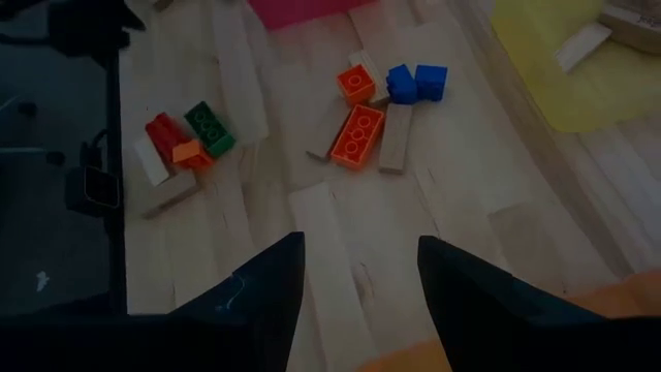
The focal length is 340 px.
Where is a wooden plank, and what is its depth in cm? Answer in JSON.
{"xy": [400, 112], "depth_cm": 35.7}
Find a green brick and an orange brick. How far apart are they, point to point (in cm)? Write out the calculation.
Green brick: pixel (217, 138), depth: about 38.0 cm
Orange brick: pixel (364, 127), depth: about 34.9 cm
Offset across the image: about 16.4 cm
Depth offset = 38.0 - 34.9 = 3.1 cm
Distance = sqrt(offset across the image^2 + depth offset^2) = sqrt(16.4^2 + 3.1^2) = 16.7 cm
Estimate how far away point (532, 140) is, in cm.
33.5
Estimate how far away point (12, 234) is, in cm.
141.7
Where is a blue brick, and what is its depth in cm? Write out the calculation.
Position in the image: (403, 87)
Edge pixels: (396, 67), (407, 104)
Apparent span = sqrt((407 - 396)^2 + (104 - 67)^2) = 39 px
True span: about 4.0 cm
Distance from the camera = focal length * true span / apparent span = 340 * 4.0 / 39 = 34.9 cm
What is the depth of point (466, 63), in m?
0.38
